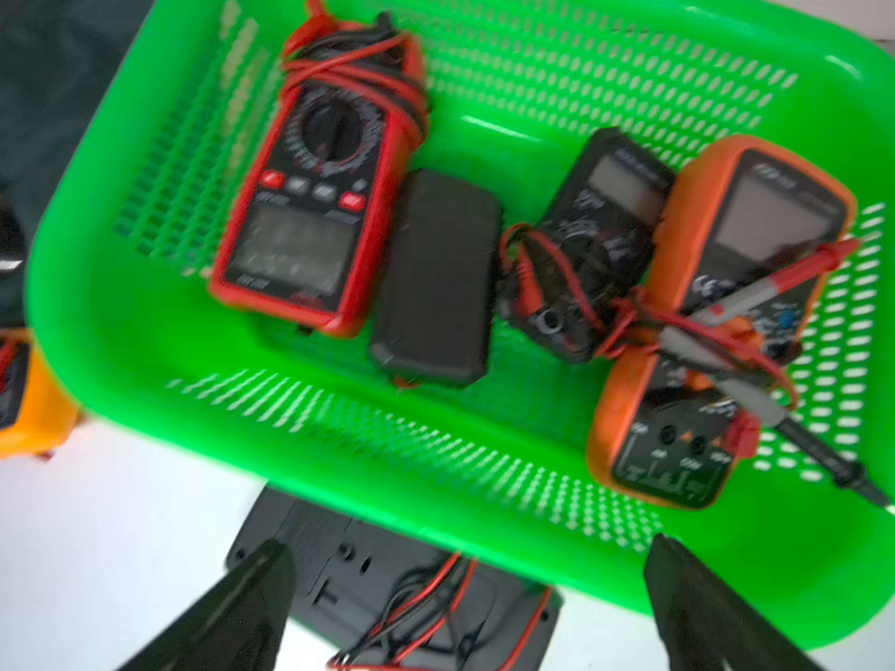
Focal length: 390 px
1. If x were measured rightward from the left edge, which of the green basket near (111, 367) and the image centre would have the higher x, the centre or the object? Format: JSON
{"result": "the centre"}
2. Pushed sideways the short way to the frame's border, which border does the green basket near (111, 367) hit, right or left? Format: JSON
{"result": "left"}
